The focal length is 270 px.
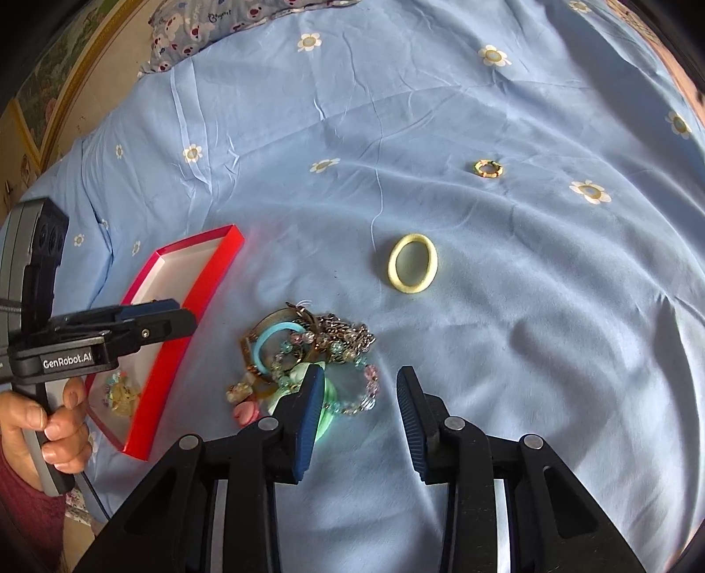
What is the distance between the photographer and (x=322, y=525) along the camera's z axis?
0.098 m

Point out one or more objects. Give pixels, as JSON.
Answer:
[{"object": "small gold ring", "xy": [488, 169]}, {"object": "yellow band", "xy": [413, 263]}]

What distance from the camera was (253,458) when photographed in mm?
62

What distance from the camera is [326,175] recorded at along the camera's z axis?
1.054 feet

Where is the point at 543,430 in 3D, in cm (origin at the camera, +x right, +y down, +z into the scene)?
(8.5, 5.9, 9.3)

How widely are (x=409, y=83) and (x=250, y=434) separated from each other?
1.512ft

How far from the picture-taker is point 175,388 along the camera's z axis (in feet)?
0.638

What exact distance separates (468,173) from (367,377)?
0.720 ft

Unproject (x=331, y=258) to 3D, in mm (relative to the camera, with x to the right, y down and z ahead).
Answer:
(-22, -37, 222)

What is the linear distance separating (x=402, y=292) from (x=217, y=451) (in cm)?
14.3

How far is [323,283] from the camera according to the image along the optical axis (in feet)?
0.692

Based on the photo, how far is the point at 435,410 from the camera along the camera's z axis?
8.6 cm

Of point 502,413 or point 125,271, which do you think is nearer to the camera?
point 502,413

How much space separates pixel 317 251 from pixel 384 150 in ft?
0.598

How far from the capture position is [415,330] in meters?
0.158

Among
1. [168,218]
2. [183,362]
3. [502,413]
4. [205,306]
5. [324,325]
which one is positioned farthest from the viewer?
[168,218]

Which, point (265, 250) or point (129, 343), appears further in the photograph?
point (265, 250)

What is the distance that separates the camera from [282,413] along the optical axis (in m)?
0.085
